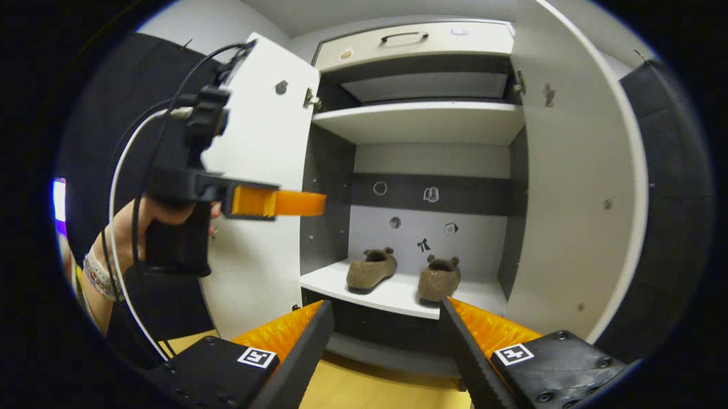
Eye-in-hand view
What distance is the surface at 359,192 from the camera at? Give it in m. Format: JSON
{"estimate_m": 0.730}

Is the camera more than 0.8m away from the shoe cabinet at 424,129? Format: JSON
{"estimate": false}

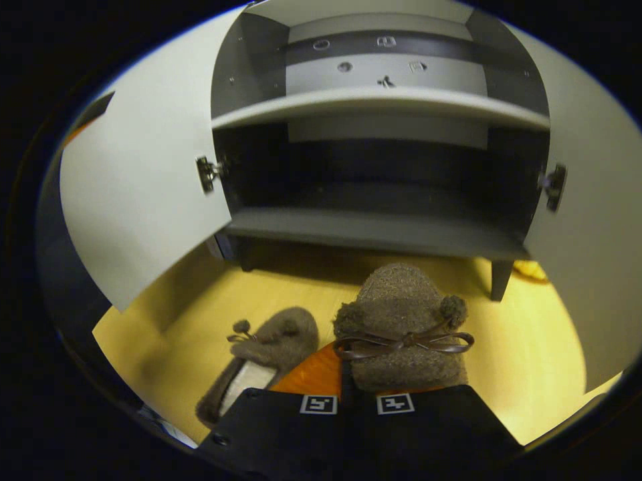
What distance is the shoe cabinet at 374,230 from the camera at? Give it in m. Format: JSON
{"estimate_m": 0.260}

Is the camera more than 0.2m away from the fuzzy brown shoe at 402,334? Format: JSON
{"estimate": false}

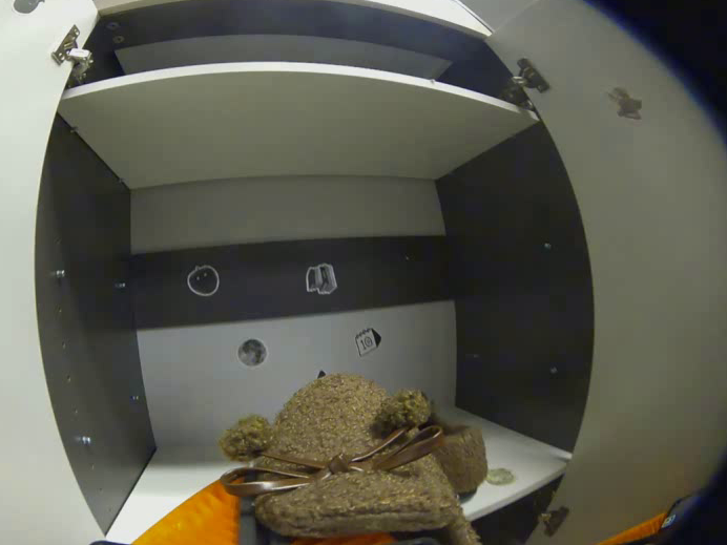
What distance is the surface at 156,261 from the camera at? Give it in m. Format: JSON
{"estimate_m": 0.391}

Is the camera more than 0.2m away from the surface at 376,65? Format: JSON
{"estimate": true}

